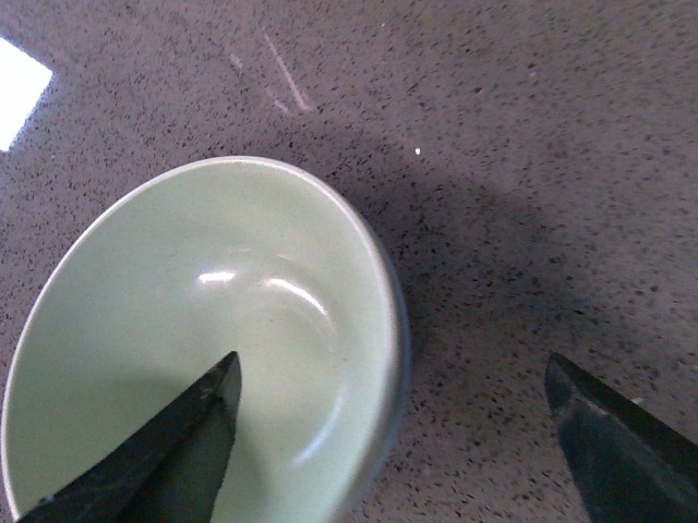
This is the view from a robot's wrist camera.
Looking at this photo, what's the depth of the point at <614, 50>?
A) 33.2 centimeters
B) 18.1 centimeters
B
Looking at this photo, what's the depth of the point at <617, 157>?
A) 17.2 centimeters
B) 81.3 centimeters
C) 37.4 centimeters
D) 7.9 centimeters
A
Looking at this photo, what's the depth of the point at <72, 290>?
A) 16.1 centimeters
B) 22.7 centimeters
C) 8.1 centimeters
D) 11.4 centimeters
A
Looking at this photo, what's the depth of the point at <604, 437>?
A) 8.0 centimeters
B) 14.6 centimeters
A
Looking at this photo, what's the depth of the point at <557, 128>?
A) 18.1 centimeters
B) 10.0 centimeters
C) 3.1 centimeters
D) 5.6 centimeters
A
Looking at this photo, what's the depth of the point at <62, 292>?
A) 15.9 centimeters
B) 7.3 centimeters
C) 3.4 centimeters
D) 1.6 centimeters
A
